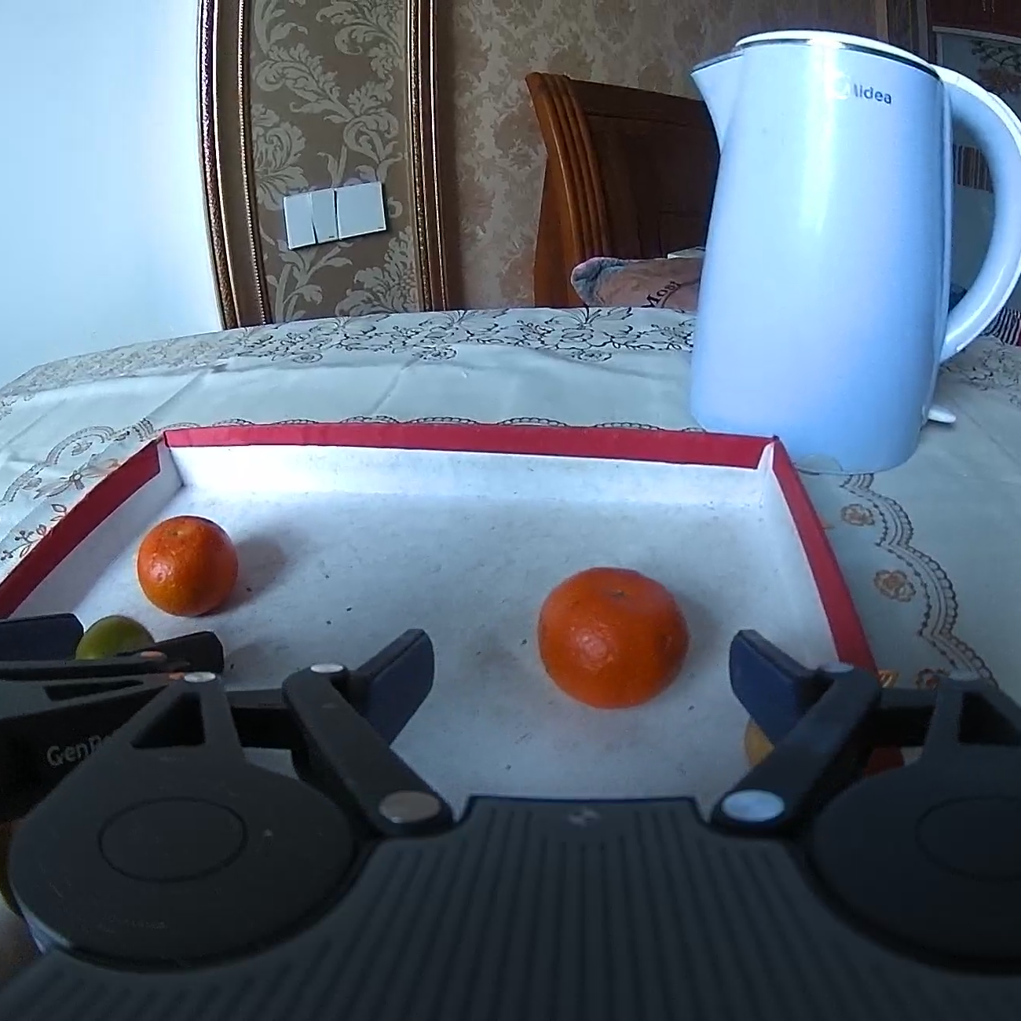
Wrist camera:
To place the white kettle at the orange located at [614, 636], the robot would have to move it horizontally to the left in the image.
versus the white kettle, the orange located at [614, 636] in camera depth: closer
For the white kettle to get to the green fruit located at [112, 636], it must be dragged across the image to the left.
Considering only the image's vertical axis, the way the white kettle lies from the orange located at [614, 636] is up.
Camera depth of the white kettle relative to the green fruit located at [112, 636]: farther.
